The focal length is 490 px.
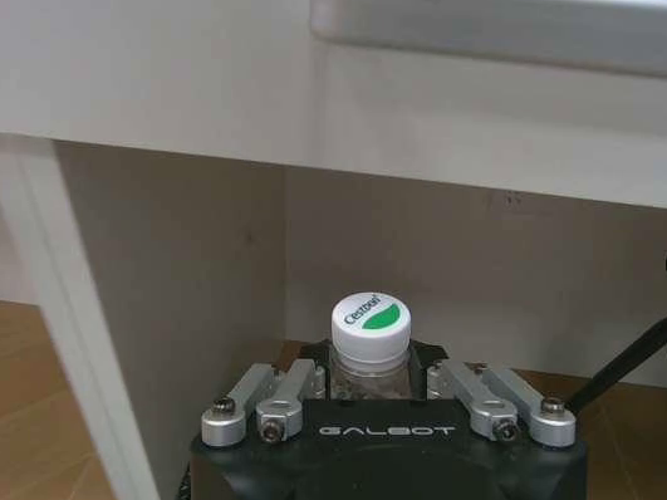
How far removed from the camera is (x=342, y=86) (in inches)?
6.78

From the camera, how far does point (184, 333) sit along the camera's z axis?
411mm

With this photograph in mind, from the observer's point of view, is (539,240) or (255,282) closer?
(255,282)

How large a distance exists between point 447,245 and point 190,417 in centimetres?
48.1

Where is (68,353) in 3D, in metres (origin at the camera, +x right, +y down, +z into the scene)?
(-0.160, 0.063, 0.300)

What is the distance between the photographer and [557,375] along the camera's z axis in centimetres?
91.2

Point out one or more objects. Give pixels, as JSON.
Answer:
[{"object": "silver drawer handle", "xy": [528, 14]}, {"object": "small clear bottle", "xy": [371, 327]}]

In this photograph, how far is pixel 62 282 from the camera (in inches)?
10.50

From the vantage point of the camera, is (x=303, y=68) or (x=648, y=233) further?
(x=648, y=233)

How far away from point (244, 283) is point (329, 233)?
0.804 ft

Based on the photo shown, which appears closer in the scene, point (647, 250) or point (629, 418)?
point (647, 250)

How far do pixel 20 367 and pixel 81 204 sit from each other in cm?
77.7

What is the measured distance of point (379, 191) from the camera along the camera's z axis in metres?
0.742

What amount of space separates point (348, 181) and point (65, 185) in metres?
0.535

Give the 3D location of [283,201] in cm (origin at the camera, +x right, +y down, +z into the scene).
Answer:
(-7.7, -7.4, 75.8)

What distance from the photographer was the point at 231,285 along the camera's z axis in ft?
1.752

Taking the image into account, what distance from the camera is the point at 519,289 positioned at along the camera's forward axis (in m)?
0.810

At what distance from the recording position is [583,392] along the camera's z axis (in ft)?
2.362
